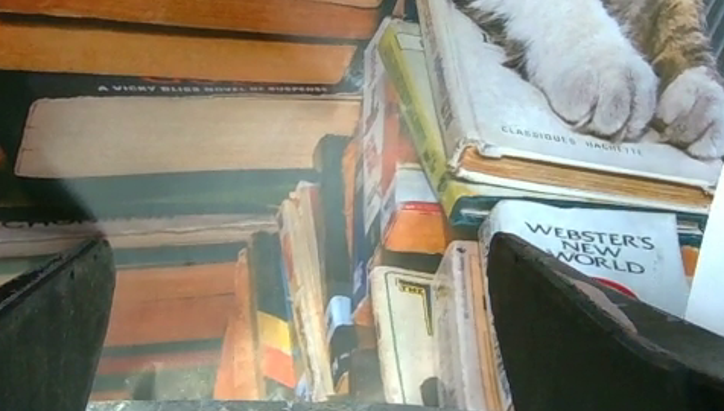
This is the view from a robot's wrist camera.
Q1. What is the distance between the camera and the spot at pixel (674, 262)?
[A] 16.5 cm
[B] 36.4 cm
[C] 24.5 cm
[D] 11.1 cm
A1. [C]

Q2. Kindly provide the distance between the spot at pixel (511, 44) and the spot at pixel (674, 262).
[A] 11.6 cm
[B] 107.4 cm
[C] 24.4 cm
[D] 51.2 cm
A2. [A]

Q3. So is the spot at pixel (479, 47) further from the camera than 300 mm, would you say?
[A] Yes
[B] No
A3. [B]

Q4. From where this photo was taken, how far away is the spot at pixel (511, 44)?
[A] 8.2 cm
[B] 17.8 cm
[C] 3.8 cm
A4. [B]

